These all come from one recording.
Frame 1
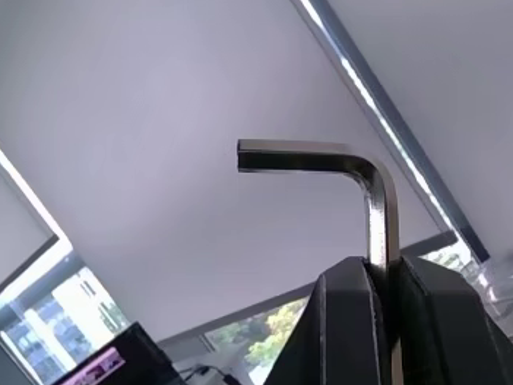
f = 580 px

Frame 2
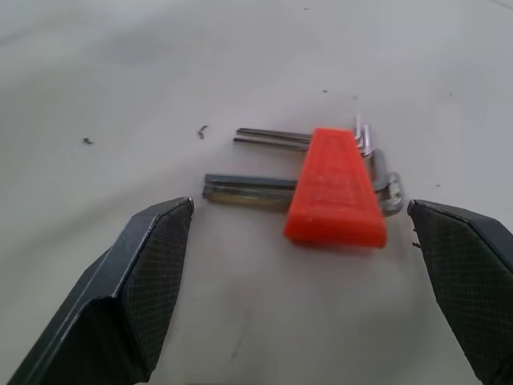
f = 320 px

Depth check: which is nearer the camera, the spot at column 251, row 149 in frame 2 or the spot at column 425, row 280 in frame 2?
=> the spot at column 425, row 280 in frame 2
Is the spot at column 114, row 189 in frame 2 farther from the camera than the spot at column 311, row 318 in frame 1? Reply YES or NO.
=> YES
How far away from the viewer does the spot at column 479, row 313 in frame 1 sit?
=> 7.4cm
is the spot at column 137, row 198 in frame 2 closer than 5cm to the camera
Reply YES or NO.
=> NO
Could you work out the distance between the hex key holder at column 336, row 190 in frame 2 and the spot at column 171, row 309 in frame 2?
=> 5.8cm
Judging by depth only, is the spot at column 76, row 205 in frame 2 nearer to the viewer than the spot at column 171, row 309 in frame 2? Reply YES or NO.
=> NO
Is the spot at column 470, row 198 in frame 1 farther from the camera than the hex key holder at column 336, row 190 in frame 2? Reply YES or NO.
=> YES
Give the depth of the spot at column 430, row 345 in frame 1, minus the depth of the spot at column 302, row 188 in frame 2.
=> -2.8cm
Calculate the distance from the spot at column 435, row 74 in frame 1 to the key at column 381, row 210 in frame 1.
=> 79.7cm
